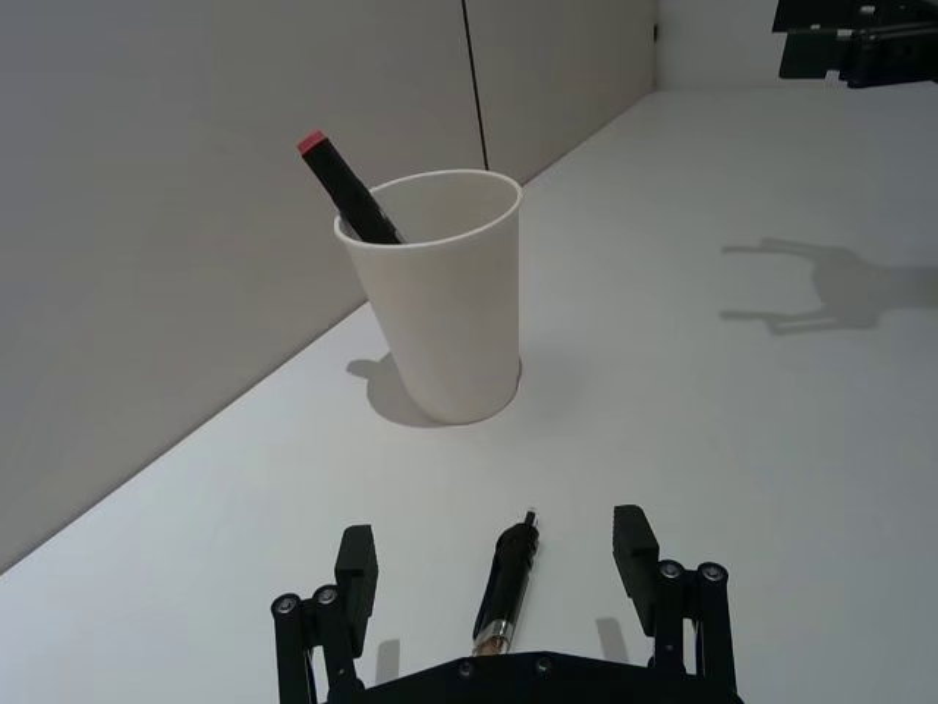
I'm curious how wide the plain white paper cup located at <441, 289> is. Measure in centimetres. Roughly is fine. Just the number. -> 7
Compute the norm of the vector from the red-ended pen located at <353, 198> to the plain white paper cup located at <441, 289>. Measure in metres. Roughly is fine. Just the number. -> 0.06
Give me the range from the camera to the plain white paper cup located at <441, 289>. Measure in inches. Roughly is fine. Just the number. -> 10
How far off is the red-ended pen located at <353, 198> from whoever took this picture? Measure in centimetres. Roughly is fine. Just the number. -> 27
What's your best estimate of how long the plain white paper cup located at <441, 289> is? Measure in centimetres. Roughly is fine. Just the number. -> 13
